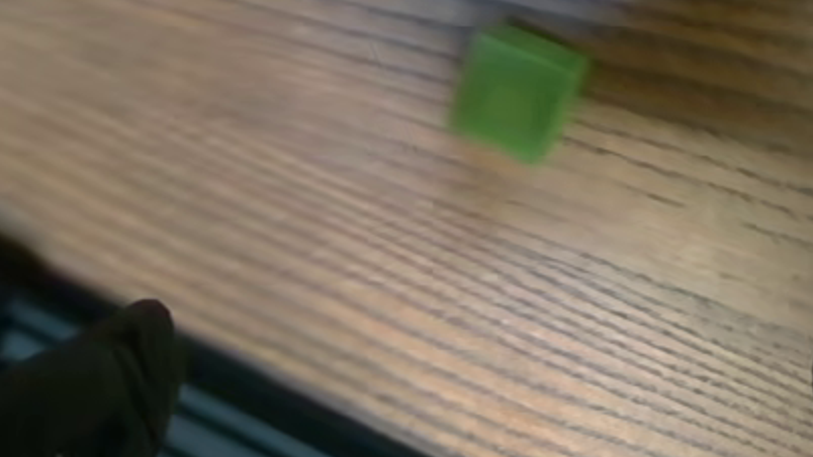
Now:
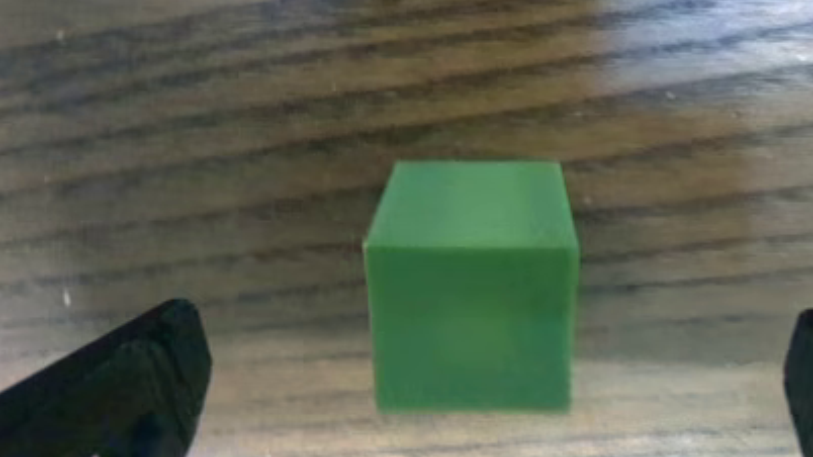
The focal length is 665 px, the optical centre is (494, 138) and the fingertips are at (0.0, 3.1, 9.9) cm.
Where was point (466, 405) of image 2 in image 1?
[487, 135]
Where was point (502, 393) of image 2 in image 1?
[508, 137]
